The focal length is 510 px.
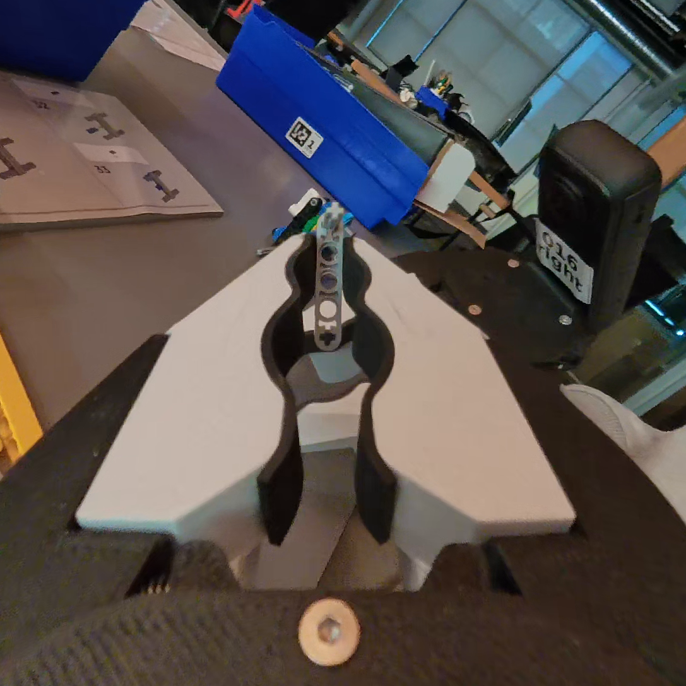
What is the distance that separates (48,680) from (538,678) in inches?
1.78

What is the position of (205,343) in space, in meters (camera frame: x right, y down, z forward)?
(-0.025, -0.001, 0.093)

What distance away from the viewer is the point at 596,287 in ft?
0.73

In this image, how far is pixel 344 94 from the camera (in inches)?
21.15

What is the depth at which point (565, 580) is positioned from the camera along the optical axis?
0.06 m

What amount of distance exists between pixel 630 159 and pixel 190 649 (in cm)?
19.6

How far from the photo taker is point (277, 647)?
5.3 centimetres

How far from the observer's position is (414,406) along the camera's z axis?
8.2 centimetres

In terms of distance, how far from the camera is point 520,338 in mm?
230

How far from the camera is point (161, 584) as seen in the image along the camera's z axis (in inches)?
2.50

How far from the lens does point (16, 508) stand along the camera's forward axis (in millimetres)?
68

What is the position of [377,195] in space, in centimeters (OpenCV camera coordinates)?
(4.2, -17.8, 57.5)

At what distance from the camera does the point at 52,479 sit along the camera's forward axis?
71mm

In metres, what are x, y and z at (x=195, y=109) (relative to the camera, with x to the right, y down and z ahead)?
(-0.145, -0.237, 0.480)
